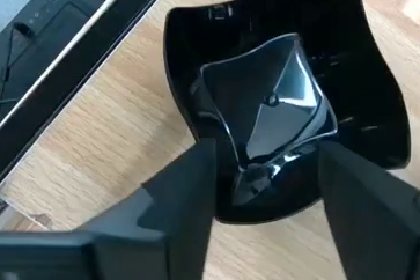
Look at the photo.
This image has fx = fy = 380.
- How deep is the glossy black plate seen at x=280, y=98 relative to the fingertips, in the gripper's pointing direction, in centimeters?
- 6.2cm.
